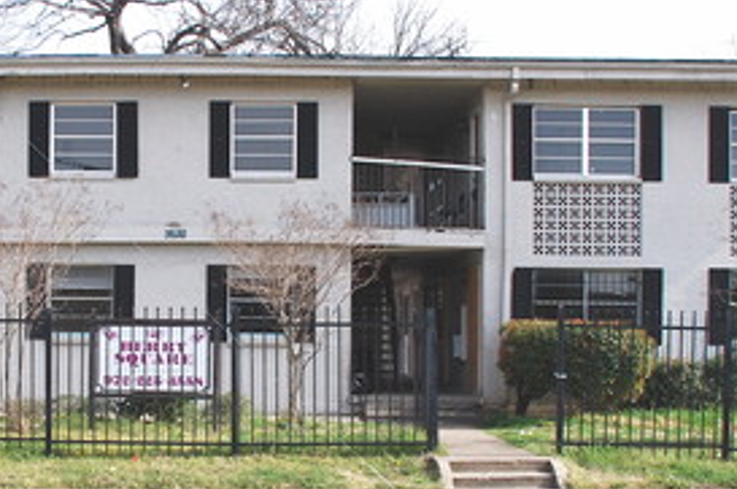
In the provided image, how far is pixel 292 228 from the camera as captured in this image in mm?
22009

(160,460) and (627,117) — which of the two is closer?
(160,460)

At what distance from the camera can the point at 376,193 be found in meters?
25.2

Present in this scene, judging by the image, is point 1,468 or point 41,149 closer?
point 1,468

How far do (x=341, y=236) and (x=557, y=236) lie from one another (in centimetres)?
436

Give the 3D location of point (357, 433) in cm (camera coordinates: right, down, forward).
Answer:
(-15, 252, 1784)

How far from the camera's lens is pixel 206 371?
57.7 ft

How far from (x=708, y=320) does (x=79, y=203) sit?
431 inches

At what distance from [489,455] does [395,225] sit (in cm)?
856

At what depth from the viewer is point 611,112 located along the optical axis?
24376 millimetres

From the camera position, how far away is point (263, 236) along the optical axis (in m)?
22.5

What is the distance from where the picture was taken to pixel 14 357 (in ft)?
74.1

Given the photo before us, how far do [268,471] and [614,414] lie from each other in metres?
7.42

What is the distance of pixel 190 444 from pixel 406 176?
11.8 metres

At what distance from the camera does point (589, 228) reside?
2406cm

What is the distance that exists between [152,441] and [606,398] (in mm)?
7629

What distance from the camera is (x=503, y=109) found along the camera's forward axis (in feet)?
78.6

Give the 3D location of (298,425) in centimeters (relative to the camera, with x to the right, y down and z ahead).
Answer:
(-94, 244, 1792)

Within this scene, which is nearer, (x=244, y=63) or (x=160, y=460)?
(x=160, y=460)

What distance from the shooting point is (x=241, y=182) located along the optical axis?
2307cm

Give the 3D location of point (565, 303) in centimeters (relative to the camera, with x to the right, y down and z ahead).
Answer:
(342, 106, 2414)
